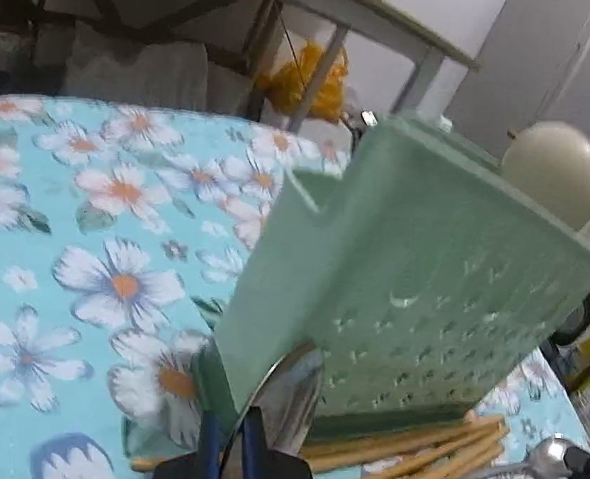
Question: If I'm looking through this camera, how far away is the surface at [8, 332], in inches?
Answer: 6.0in.

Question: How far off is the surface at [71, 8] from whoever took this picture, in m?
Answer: Somewhere near 1.333m.

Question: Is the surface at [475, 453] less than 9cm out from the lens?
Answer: Nope

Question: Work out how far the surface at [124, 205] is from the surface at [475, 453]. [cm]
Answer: approx 26.9cm

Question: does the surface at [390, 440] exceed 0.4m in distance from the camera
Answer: Nope

